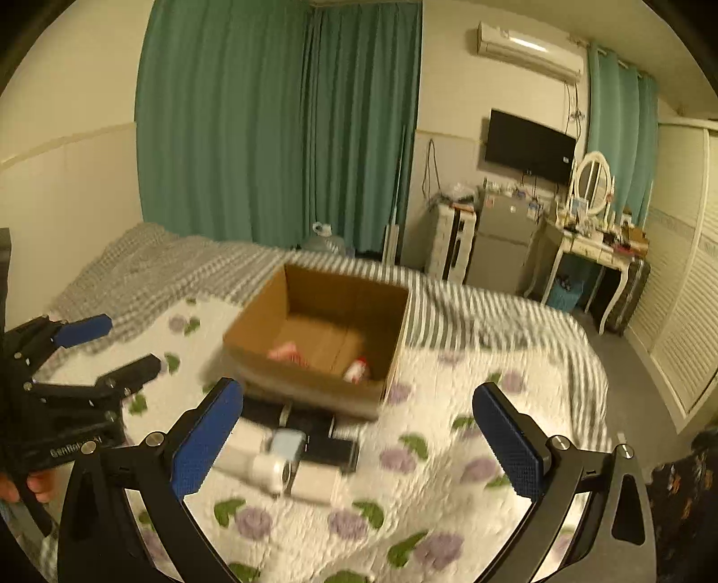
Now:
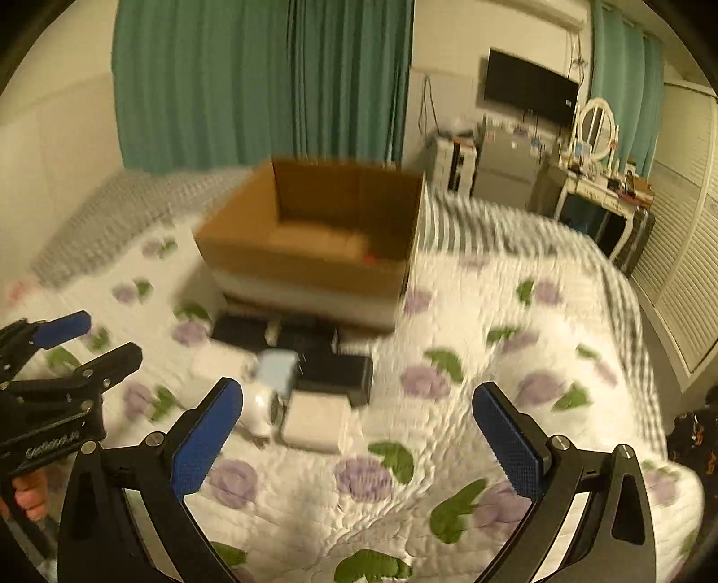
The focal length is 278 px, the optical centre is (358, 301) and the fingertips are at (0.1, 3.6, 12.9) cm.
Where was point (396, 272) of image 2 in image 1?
[376, 388]
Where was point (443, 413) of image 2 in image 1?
[409, 482]
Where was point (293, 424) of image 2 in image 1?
[299, 484]
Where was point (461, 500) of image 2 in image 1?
[409, 542]
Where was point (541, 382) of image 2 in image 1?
[483, 465]
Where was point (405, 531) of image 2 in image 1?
[371, 559]
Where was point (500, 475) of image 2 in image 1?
[437, 528]
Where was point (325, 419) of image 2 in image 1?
[322, 482]
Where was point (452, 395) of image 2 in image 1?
[417, 470]
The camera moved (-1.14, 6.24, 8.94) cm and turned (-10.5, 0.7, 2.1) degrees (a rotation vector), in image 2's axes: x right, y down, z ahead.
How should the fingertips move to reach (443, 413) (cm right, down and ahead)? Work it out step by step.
Same point in image 1: (409, 482)
Lens distortion: too large to triangulate
Depth by eye ≈ 22.9 cm
Right of the camera ≈ 7.7 cm
Down from the camera ≈ 10.1 cm
Offset = (right, down, depth) - fingertips = (7.7, 10.1, 22.9) - (0.1, 3.6, 12.9) = (7.6, 6.5, 10.0) cm
Is that point where the fingertips would close? no
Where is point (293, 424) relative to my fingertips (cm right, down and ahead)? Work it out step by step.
Same point in image 1: (299, 484)
Lens distortion: too large to triangulate
Depth by eye ≈ 21.3 cm
Right of the camera ≈ -5.5 cm
Down from the camera ≈ 10.4 cm
Offset = (right, down, depth) - fingertips = (-5.5, 10.4, 21.3) - (0.1, 3.6, 12.9) = (-5.6, 6.8, 8.4) cm
Is that point where the fingertips would close? no
